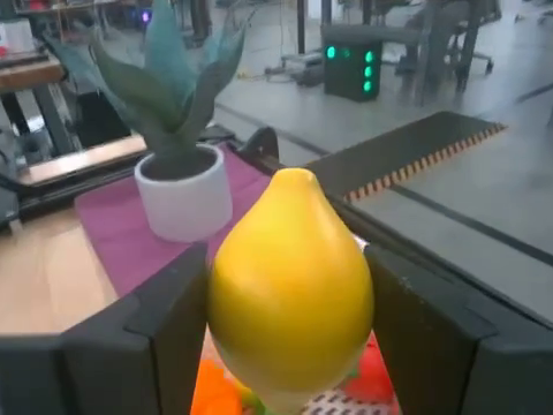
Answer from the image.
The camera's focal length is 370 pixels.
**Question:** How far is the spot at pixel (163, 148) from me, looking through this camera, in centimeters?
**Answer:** 36.9cm

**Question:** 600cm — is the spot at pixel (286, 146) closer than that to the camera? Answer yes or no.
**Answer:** yes

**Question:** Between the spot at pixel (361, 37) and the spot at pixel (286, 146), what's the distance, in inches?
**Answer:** 50.0in

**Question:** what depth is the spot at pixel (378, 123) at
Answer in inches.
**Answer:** 112.4in

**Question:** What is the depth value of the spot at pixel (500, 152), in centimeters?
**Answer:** 245.0cm

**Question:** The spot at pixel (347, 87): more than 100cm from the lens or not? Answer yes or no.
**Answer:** yes

